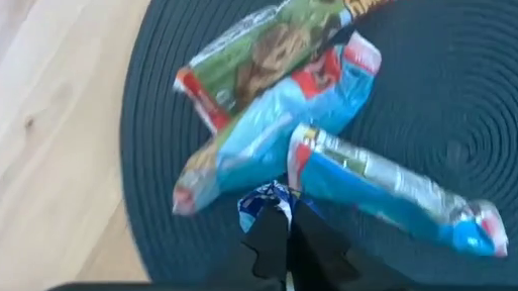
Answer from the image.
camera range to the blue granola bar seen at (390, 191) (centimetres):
15.6
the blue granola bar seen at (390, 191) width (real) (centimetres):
2.8
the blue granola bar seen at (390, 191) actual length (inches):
4.8
